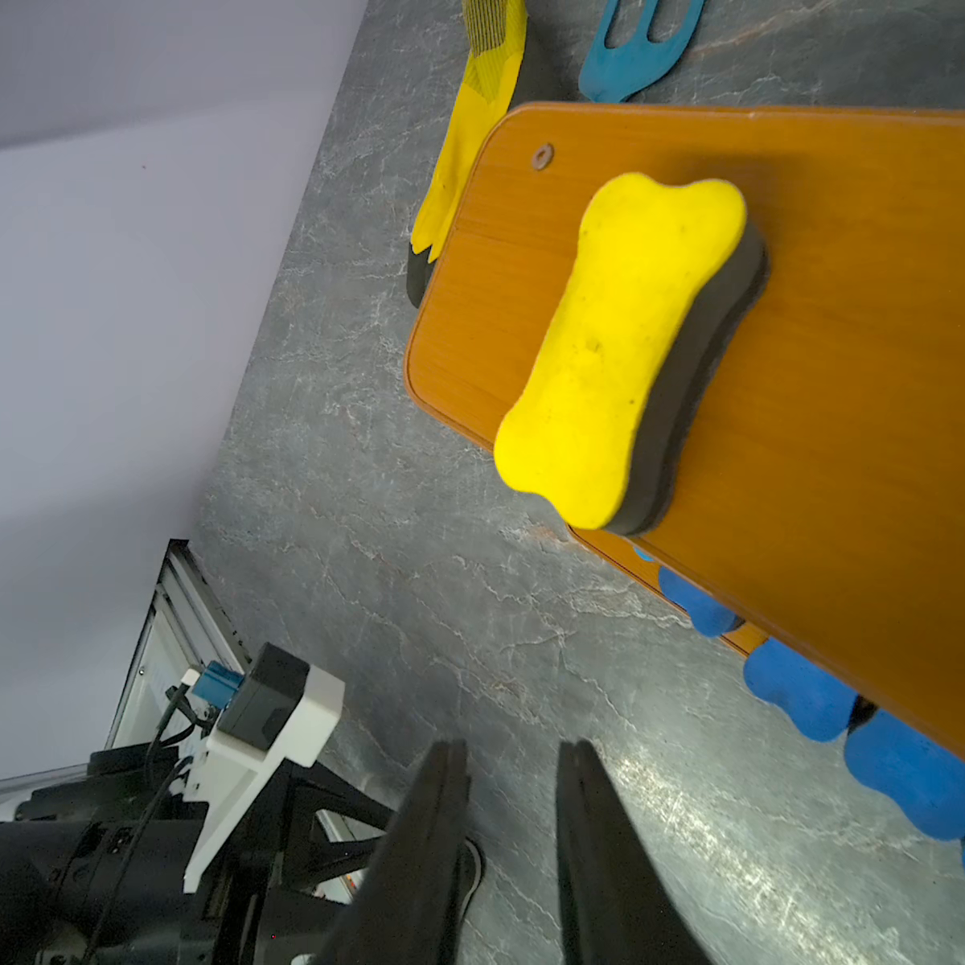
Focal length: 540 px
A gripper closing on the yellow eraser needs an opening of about 4 centimeters.
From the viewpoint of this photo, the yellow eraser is 11 centimeters away.
